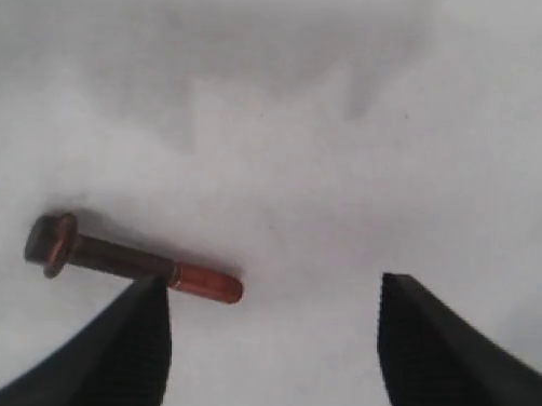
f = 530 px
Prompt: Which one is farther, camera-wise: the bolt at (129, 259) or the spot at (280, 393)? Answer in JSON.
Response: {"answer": "spot at (280, 393)"}

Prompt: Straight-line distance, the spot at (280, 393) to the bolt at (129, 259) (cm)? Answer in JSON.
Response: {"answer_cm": 10.0}

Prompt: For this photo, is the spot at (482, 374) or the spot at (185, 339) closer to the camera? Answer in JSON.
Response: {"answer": "spot at (482, 374)"}

